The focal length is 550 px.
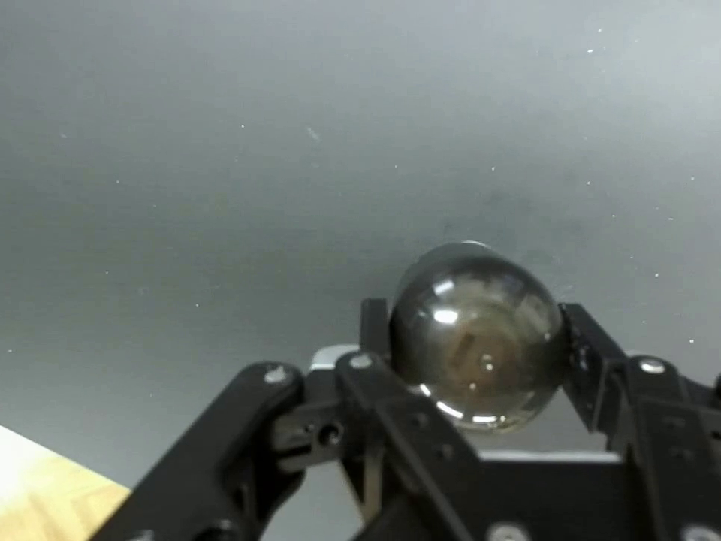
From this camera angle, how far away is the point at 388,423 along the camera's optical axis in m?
0.09

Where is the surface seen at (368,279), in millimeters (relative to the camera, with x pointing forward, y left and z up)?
(421, -6, -7)

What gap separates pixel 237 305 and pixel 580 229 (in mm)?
266

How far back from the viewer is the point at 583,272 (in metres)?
0.39

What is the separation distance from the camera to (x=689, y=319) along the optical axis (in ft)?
1.28

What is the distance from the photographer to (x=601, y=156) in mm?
372

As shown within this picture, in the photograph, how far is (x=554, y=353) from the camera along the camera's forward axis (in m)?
0.15

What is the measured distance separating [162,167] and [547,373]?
0.36m

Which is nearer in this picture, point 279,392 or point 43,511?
point 279,392

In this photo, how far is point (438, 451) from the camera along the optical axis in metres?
0.09

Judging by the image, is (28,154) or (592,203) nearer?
(592,203)

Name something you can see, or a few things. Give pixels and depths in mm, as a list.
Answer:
- lid (479, 361): 148 mm

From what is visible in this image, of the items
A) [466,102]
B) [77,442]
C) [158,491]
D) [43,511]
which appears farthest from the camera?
[43,511]

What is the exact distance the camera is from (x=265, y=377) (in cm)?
11.5

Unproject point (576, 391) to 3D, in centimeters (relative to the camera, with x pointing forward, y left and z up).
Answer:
(14.8, -5.9, -3.3)

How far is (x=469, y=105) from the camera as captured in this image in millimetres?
378

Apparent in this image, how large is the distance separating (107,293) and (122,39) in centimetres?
19.8

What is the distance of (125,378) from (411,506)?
451 millimetres
